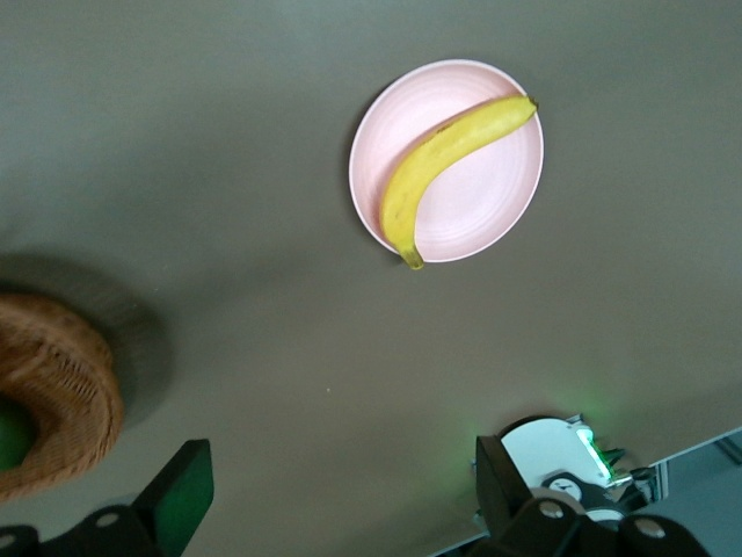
How should the TCP move, along its own three axes, to reach the light pink plate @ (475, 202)?
Answer:
12.2 cm right, 10.5 cm up and 32.6 cm forward.
To get the tool pointing straight at the banana, which way do I go and by how much?
Answer:
10.8 cm right and 16.9 cm up.
Would moving the gripper 40 cm in its pointing direction leave it still before the banana? Return a boolean.
Answer:
False
